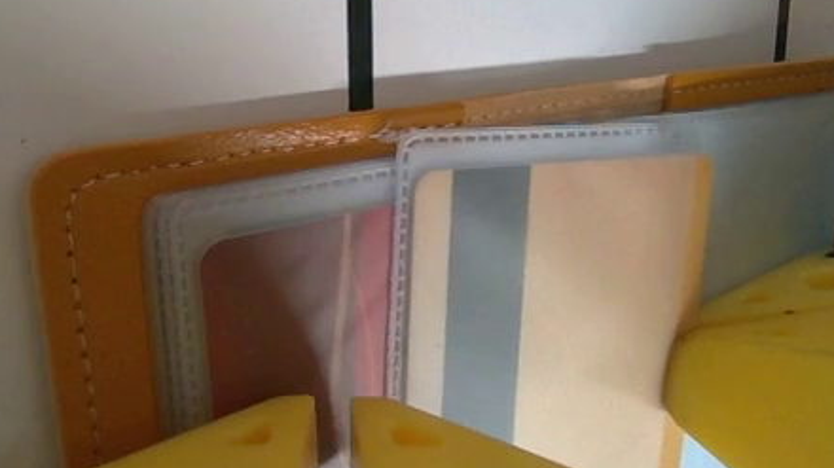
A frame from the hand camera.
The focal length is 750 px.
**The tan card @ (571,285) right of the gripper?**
yes

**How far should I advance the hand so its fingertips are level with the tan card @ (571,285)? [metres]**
About 0.02 metres along the axis.

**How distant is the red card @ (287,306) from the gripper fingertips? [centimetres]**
Something like 2 centimetres.

